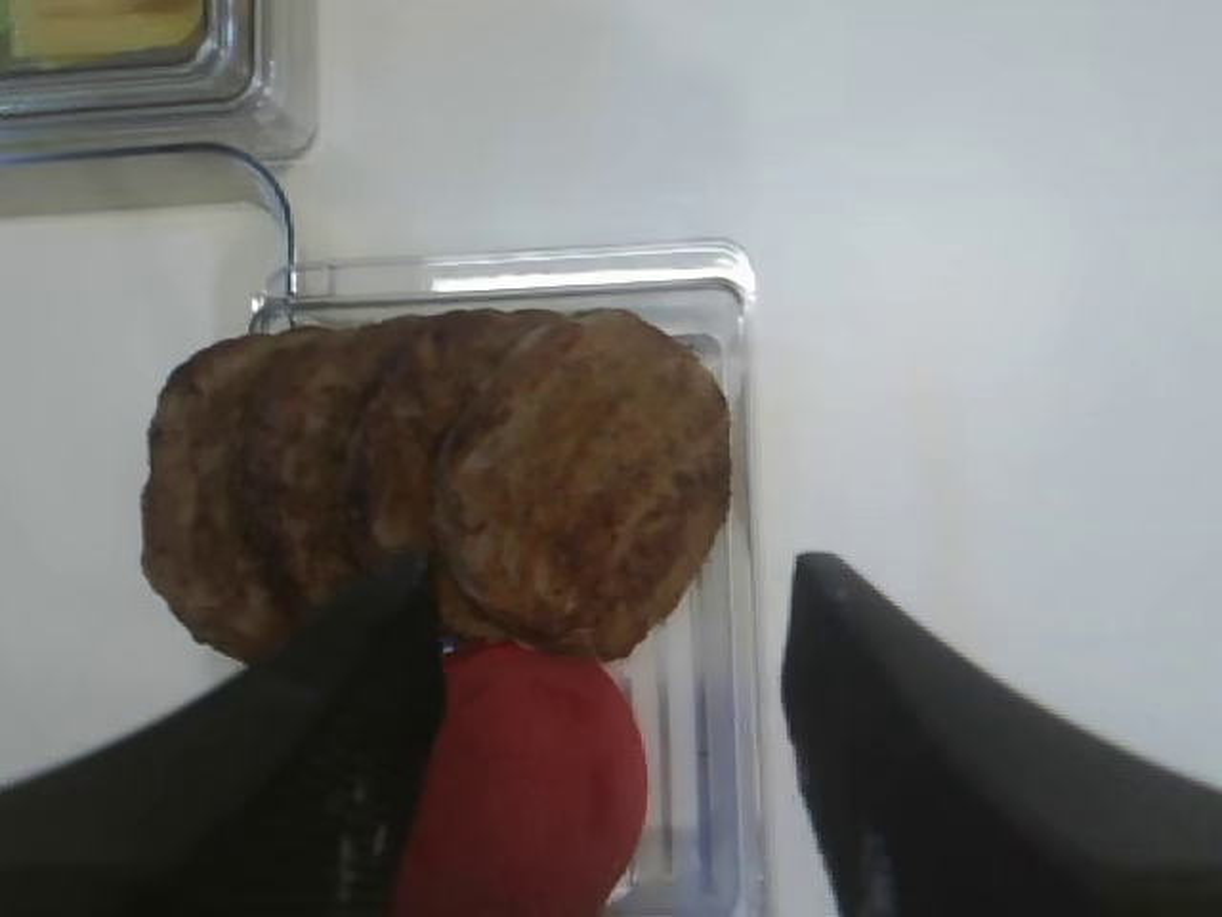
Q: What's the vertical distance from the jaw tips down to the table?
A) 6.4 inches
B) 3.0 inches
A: A
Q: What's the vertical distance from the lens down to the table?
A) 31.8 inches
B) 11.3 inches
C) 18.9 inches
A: B
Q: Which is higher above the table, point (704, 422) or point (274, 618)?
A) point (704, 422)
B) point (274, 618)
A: B
